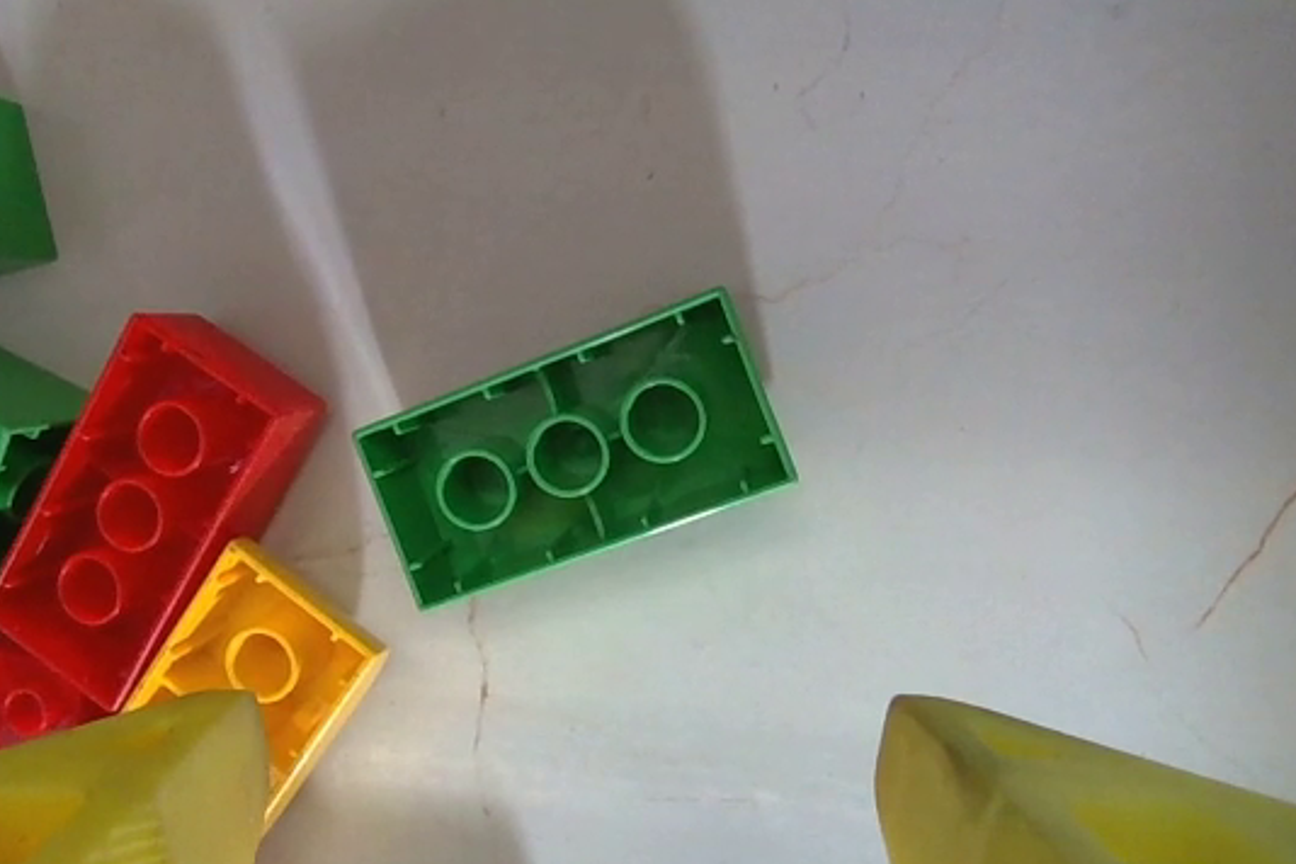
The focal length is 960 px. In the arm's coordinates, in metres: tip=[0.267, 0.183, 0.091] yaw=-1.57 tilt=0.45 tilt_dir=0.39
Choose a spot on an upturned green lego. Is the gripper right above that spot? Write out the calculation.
Upturned green lego: pixel (573, 445)
Spot straight below the gripper: (650, 565)
Offset right in the image ≈ -0.011 m
Offset up in the image ≈ 0.023 m
Image right, in the arm's axes = (cos(yaw), sin(yaw)) = (cos(-1.57), sin(-1.57)) = (0.001, -1.000)
Image up, in the arm's axes = (-sin(yaw), cos(yaw)) = (1.000, 0.001)
Move = offset right × image right + offset up × image up = -0.011 × (0.001, -1.000) + 0.023 × (1.000, 0.001) = (0.023, 0.011) m
Goal = tip + move = (0.267, 0.183) + (0.023, 0.011) = (0.290, 0.194) m
Length of the move = √(0.023² + 0.011²) = 0.025 m
Lined up (within 0.02 m)? 0.025 ≥ 0.02, so no
